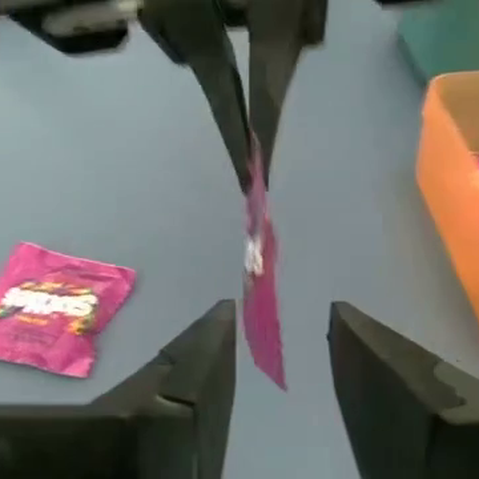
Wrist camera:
**Pushing it away from the image centre, which direction does the magenta packet near [59, 293] go: right or left?**
Left

**Which way does the magenta packet near [59, 293] travel if it's shoved outward, away from the photo's middle, right or left?**
Left

